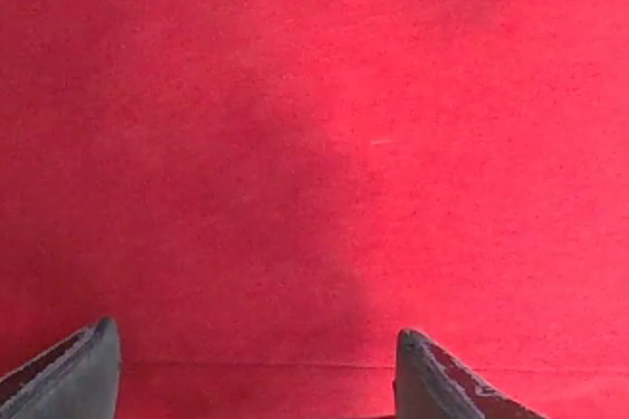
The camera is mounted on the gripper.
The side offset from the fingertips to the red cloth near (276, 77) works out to 0.4 centimetres right.
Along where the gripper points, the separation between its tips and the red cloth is 3.7 centimetres.
